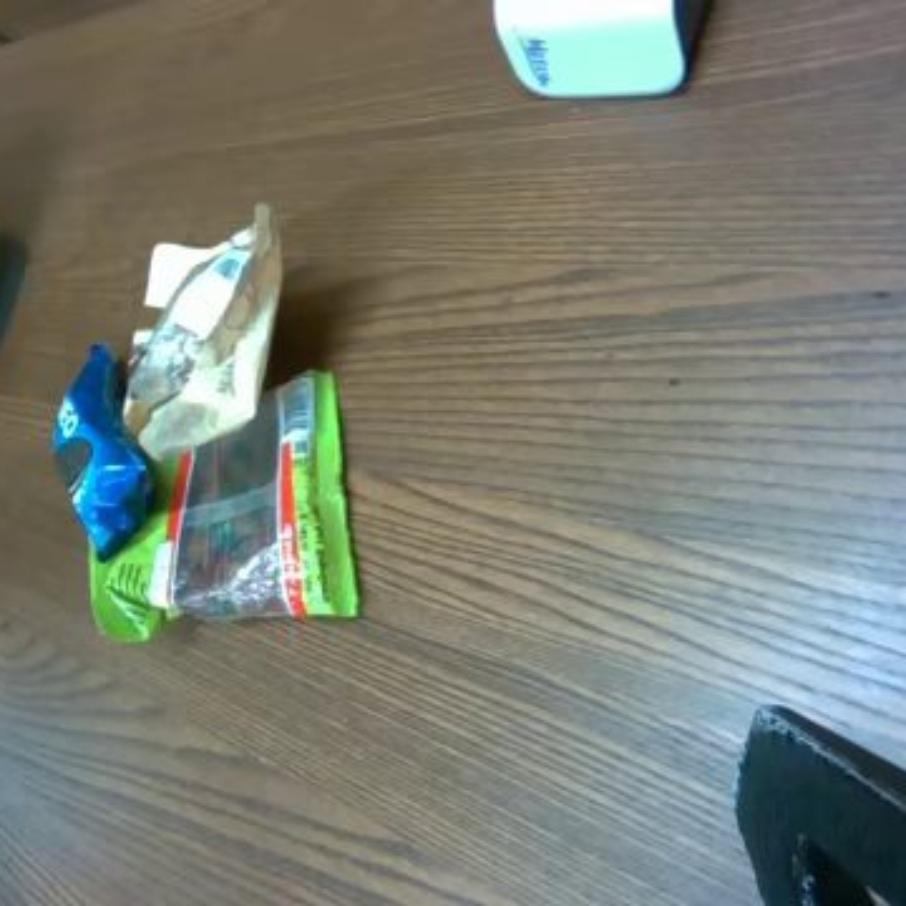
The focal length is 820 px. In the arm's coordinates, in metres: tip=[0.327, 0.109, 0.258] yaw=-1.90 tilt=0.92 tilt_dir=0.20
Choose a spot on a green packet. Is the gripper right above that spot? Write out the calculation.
Green packet: at (237, 554)
Spot straight below the gripper: (739, 736)
Error right in the picture ≈ -0.225 m
Error up in the picture ≈ 0.089 m
Picture right, in the arm's axes = (cos(yaw), sin(yaw)) = (cos(-1.90), sin(-1.90)) = (-0.323, -0.946)
Picture up, in the arm's axes = (-sin(yaw), cos(yaw)) = (0.946, -0.323)
Move = error right × picture right + error up × picture up = -0.225 × (-0.323, -0.946) + 0.089 × (0.946, -0.323) = (0.157, 0.184) m
Goal = tip + move = (0.327, 0.109) + (0.157, 0.184) = (0.484, 0.293) m
Length of the move = √(0.157² + 0.184²) = 0.242 m
Lined up (within 0.02 m)? 0.242 ≥ 0.02, so no
